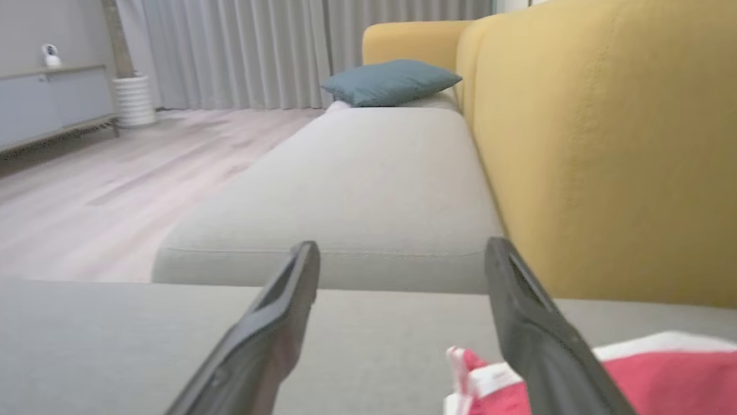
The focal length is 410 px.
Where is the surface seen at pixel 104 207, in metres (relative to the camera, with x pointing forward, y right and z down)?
(1.739, -1.070, 0.003)

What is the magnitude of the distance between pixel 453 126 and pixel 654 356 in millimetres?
1118

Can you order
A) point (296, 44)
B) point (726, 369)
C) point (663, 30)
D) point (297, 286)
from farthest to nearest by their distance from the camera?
point (296, 44) → point (663, 30) → point (726, 369) → point (297, 286)

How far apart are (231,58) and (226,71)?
130 mm

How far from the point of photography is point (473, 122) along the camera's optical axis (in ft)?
4.568

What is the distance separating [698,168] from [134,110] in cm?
361.0

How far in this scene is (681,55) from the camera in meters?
0.386

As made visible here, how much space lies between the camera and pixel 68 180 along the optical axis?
2.114 metres

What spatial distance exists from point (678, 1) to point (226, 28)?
3.875 m

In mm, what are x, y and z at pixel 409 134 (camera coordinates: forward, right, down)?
(1126, 112, -199)

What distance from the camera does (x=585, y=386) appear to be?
0.206 feet

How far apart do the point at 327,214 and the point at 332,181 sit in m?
0.128

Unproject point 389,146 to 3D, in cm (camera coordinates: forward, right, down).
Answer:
(102.2, 5.4, -15.1)

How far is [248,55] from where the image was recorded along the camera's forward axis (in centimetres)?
375.5

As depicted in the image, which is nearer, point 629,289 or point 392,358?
point 392,358

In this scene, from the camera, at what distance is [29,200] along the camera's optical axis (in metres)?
1.883

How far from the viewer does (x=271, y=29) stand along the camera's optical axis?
3643mm

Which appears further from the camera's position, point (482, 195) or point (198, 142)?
point (198, 142)

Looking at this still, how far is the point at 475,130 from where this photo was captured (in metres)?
1.312

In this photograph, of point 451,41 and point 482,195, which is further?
point 451,41

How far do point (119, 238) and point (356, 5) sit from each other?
2794 mm

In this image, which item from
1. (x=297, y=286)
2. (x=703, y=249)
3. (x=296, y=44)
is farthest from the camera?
(x=296, y=44)

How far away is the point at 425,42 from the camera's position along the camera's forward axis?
2.631m
